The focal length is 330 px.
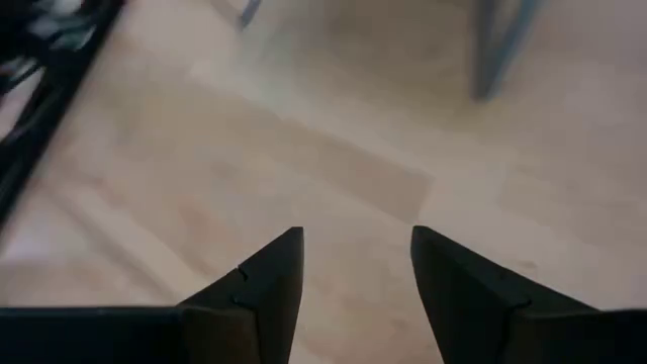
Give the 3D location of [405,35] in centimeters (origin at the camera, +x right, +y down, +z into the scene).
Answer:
(8.1, -14.9, 32.7)

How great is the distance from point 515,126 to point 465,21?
11.5 centimetres

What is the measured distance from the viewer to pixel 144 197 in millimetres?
414

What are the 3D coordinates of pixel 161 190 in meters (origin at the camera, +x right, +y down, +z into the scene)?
(-0.206, 0.009, 0.406)

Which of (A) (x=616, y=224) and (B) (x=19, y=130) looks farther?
(B) (x=19, y=130)

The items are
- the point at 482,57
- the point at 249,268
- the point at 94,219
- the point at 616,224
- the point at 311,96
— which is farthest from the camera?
the point at 94,219

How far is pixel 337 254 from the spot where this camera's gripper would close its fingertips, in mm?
202

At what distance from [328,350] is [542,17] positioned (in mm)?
347

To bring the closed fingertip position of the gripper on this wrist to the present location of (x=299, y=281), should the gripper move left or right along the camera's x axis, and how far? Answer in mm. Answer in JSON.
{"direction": "left", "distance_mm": 18}

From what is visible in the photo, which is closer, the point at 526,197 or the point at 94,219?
the point at 526,197

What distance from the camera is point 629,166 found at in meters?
0.236

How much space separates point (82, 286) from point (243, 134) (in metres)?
0.300

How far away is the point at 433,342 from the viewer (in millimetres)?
260

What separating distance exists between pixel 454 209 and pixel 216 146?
0.271 meters

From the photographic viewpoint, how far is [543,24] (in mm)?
278

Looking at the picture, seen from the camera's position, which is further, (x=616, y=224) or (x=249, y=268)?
(x=616, y=224)

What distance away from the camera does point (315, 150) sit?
336mm

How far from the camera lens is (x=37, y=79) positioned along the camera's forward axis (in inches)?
20.79

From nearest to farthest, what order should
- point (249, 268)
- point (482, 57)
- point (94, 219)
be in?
point (249, 268)
point (482, 57)
point (94, 219)

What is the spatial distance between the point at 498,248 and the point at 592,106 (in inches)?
5.23

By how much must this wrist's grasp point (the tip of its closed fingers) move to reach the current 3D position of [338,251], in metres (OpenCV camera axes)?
(0.001, 0.045, 0.197)

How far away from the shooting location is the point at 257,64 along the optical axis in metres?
0.389

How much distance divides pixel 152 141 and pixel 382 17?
0.326 m

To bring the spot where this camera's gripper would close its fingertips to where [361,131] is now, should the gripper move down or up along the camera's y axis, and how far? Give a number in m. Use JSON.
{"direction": "up", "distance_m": 0.070}

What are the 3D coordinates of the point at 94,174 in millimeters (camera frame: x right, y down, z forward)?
(-329, -13, 460)

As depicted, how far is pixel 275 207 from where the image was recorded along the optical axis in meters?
0.341

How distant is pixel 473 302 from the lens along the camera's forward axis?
6.9 cm
